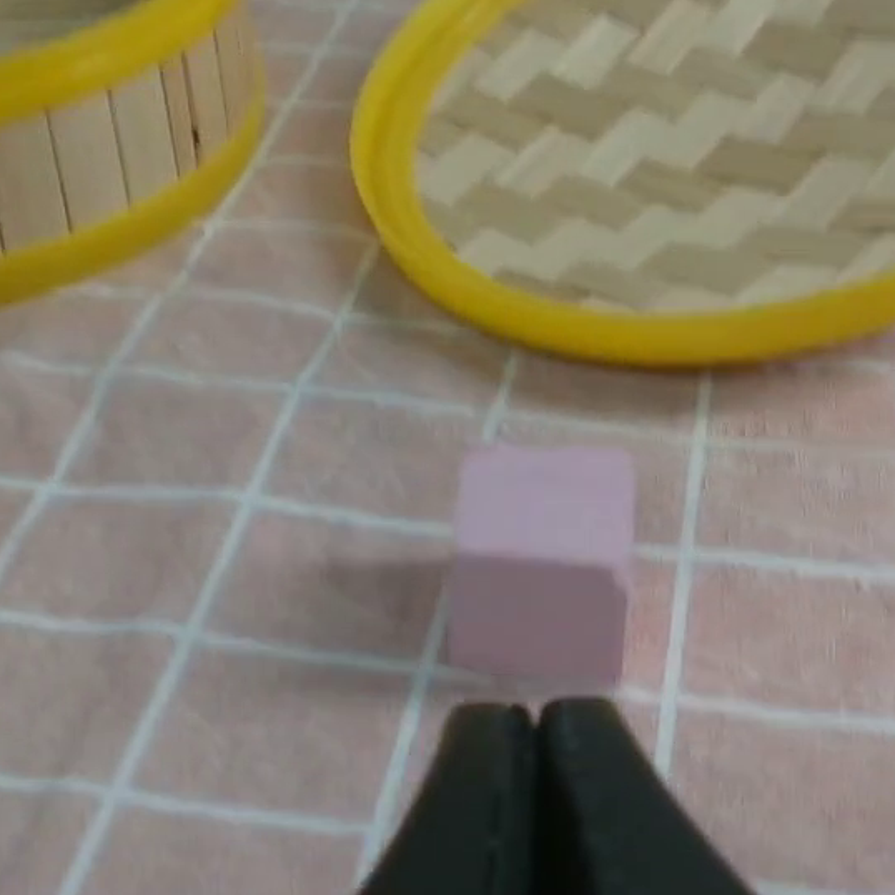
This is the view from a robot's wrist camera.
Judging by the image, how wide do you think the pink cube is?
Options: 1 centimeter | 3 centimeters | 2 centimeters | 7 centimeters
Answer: 3 centimeters
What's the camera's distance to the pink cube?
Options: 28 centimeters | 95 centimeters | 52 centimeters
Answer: 28 centimeters
